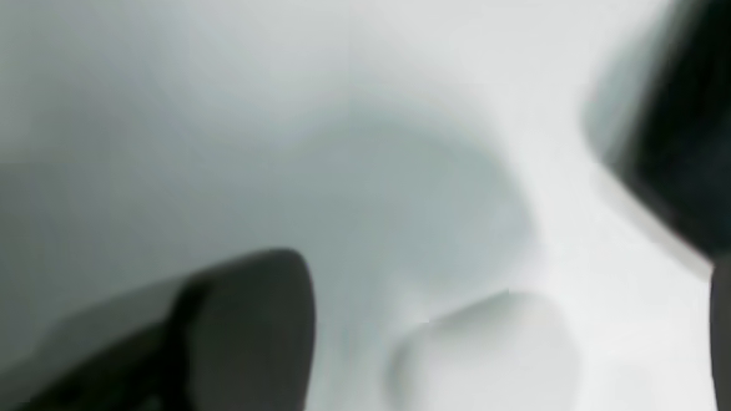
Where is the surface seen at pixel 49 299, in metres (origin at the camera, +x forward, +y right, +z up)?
(0.132, -0.054, -0.017)

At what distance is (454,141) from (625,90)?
45mm

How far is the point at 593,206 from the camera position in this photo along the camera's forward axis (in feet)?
0.492

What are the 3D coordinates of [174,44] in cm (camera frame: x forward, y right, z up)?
(14.5, -3.4, 3.0)

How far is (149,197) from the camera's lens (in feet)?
0.454

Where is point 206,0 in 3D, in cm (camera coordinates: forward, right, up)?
(14.8, -2.9, 3.9)

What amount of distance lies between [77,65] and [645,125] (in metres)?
0.118

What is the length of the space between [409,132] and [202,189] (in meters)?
0.042

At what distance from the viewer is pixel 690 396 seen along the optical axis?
0.143m

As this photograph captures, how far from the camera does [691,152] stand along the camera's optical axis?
0.158 metres

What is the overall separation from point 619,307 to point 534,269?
0.022m

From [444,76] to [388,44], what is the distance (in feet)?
0.044

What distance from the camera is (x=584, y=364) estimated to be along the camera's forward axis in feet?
0.464

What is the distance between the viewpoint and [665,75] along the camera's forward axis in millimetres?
161

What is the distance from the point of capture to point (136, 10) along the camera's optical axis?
146mm

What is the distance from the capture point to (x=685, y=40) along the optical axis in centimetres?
16.4

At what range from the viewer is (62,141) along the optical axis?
5.46 inches

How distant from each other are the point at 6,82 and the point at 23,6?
0.014 meters
